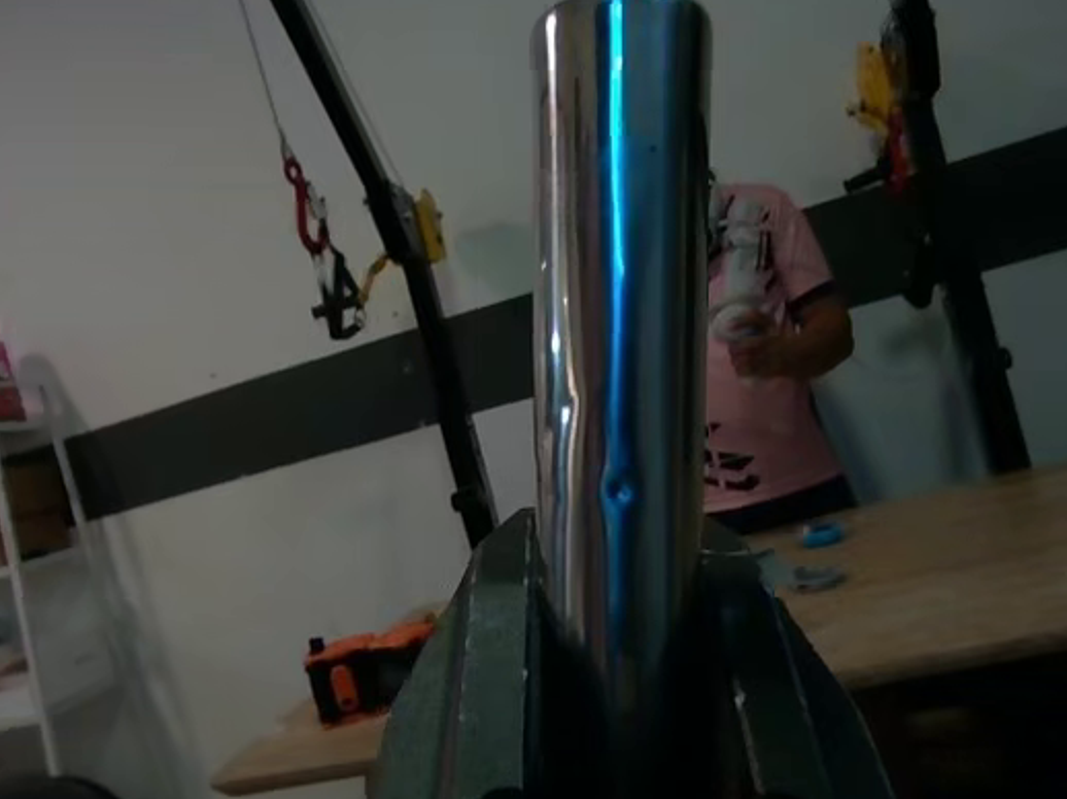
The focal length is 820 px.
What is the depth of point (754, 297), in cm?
117.2
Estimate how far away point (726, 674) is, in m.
0.074
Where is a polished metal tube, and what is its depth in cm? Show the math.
Location: (618, 52)
Opposite edges: (536, 349), (703, 349)
Size in pixels = 703 − 536 = 167 px
Physical size ≈ 1.6 cm
Distance from the camera = focal length × physical size / size in pixels = 820 × 1.6 / 167 = 7.9 cm
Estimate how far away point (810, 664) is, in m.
0.078
